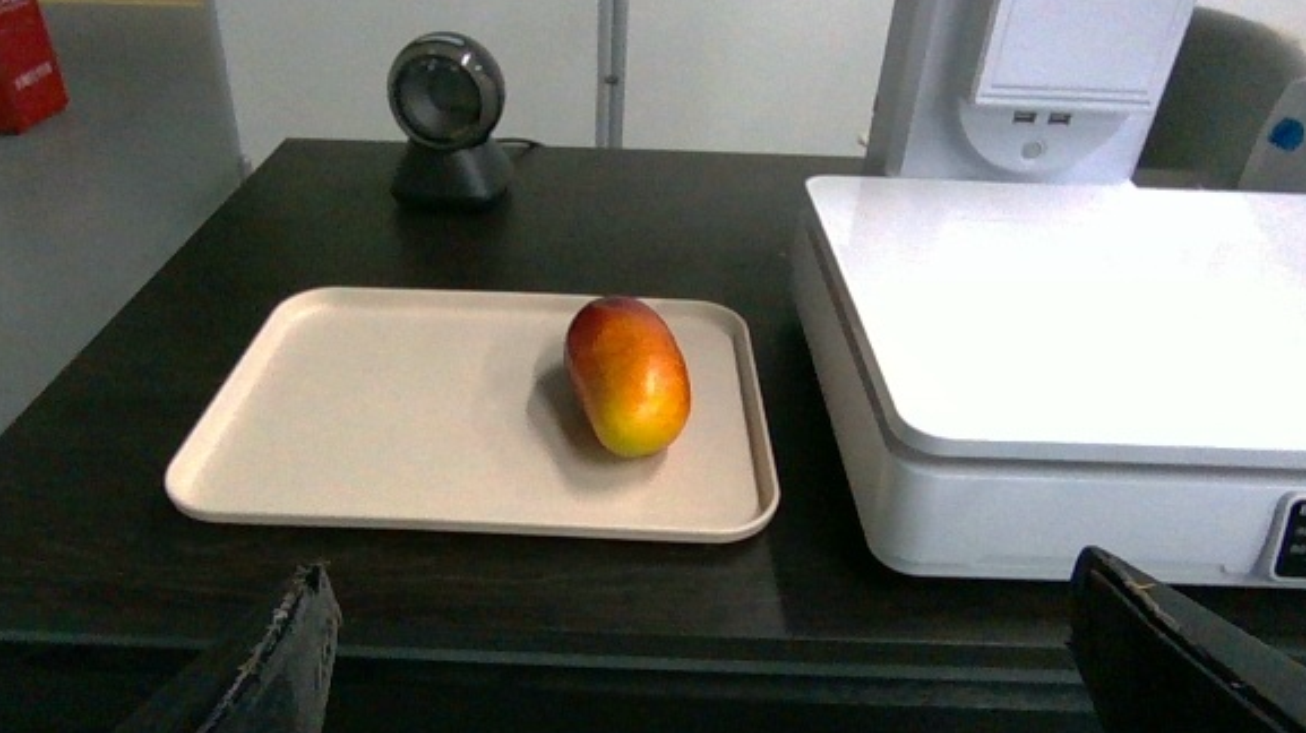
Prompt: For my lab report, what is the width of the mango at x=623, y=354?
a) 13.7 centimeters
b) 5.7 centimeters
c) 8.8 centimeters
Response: b)

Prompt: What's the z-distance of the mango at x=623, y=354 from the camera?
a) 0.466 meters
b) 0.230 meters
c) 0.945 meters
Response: a)

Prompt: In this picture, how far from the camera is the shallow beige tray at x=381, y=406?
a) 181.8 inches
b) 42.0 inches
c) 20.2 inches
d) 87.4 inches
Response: c)

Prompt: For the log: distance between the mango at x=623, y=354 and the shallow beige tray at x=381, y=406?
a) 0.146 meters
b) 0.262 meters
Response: a)

